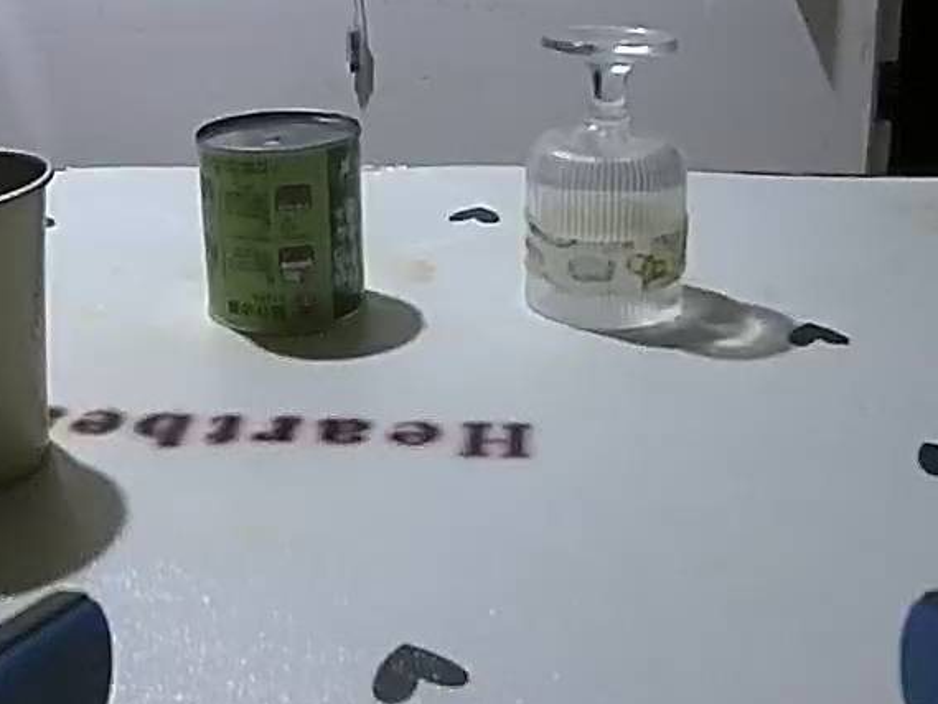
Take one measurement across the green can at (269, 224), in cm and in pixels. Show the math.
Real size ≈ 6.8 cm
Opposite edges: (201, 226), (361, 222)
Size in the image = sqrt((361 - 201)^2 + (226 - 222)^2) = 160 px
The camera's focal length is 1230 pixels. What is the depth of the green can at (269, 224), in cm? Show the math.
Distance = focal length * real size / size in the image = 1230 * 6.8 / 160 = 52.3 cm
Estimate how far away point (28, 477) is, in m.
0.393
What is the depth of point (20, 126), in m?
1.342
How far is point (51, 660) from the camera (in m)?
0.113
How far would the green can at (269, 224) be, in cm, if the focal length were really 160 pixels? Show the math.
Distance = focal length * real size / size in the image = 160 * 6.8 / 160 = 6.8 cm
